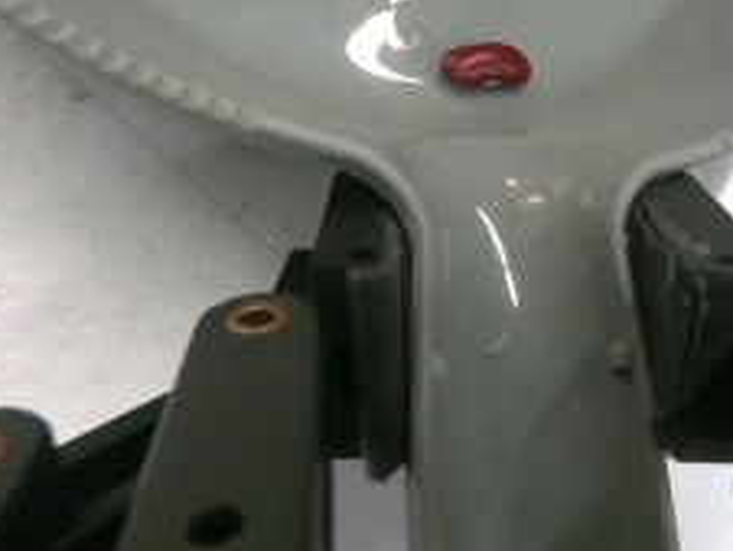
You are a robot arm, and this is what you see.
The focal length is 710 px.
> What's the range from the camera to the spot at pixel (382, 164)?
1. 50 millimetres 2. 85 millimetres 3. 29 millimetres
2
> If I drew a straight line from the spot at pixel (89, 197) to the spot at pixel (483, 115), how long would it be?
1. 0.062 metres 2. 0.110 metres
1
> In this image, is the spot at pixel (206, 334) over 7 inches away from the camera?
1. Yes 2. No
2
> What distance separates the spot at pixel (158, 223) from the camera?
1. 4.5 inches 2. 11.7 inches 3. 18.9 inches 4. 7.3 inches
1
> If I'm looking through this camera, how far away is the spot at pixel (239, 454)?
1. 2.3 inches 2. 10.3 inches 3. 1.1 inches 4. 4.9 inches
1
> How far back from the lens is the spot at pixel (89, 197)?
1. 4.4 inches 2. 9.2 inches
1
